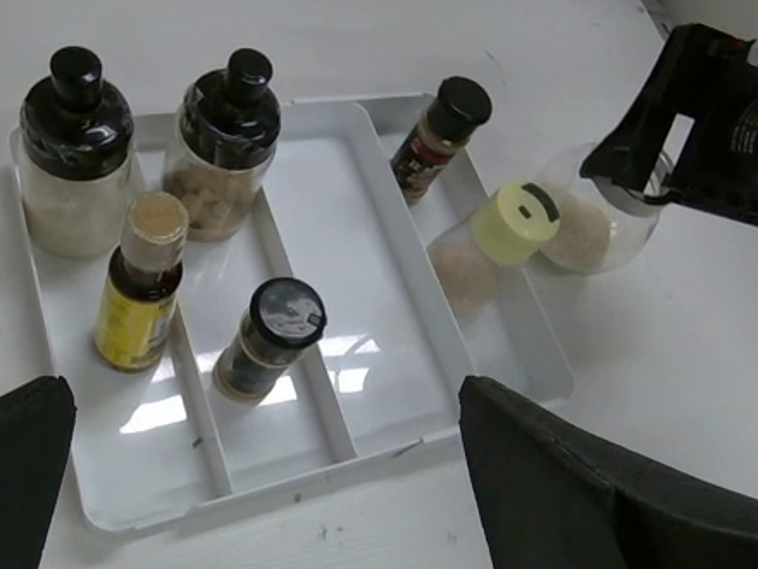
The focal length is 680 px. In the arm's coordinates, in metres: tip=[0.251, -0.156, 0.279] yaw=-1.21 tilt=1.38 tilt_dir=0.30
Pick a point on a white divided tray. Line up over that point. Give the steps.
White divided tray: at (166, 452)
Going straight down, the gripper lands at: (140, 558)
Gap right in the image ≈ 0.009 m
Gap up in the image ≈ 0.061 m
Image right, in the arm's axes = (cos(yaw), sin(yaw)) = (cos(-1.21), sin(-1.21)) = (0.353, -0.936)
Image up, in the arm's axes = (-sin(yaw), cos(yaw)) = (0.936, 0.353)
Move = gap right * image right + gap up * image up = 0.009 * (0.353, -0.936) + 0.061 * (0.936, 0.353) = (0.060, 0.013) m
Target = tip + move = (0.251, -0.156) + (0.060, 0.013) = (0.311, -0.143) m
Length of the move = sqrt(0.060^2 + 0.013^2) = 0.061 m
Lined up to begin with (within 0.02 m)? 0.061 >= 0.02, so no
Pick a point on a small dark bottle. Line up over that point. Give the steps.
Small dark bottle: at (460, 107)
Going straight down, the gripper lands at: (140, 558)
Gap right in the image ≈ 0.174 m
Gap up in the image ≈ 0.279 m
Image right, in the arm's axes = (cos(yaw), sin(yaw)) = (cos(-1.21), sin(-1.21)) = (0.353, -0.936)
Image up, in the arm's axes = (-sin(yaw), cos(yaw)) = (0.936, 0.353)
Move = gap right * image right + gap up * image up = 0.174 * (0.353, -0.936) + 0.279 * (0.936, 0.353) = (0.323, -0.064) m
Target = tip + move = (0.251, -0.156) + (0.323, -0.064) = (0.574, -0.220) m
Length of the move = sqrt(0.323^2 + (-0.064)^2) = 0.329 m
Lined up to begin with (within 0.02 m)? 0.329 >= 0.02, so no
